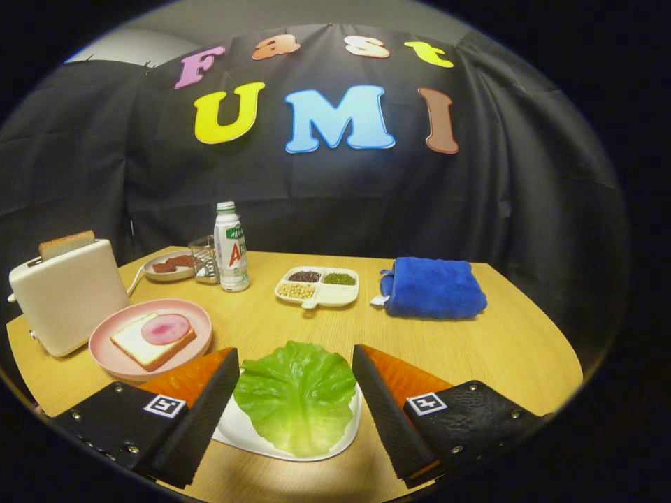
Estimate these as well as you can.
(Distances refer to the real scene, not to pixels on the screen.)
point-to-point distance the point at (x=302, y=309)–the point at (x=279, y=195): 45.4 cm
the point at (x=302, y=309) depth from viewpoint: 37.4 cm
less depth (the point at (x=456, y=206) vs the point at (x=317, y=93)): the point at (x=317, y=93)
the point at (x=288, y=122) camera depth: 56.6 cm
